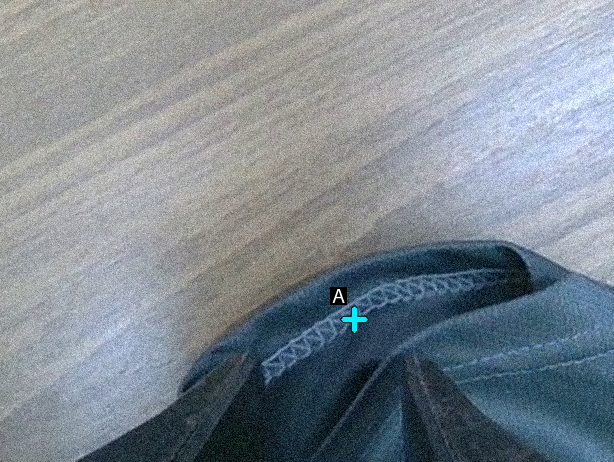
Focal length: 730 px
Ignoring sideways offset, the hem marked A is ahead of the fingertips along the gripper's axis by 20mm.
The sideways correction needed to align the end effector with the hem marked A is 5mm to the right.
